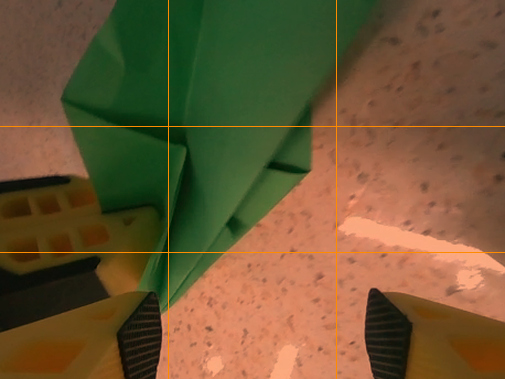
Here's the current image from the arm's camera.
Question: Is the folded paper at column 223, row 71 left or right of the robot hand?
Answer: left

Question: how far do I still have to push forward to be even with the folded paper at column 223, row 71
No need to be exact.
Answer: 62 mm

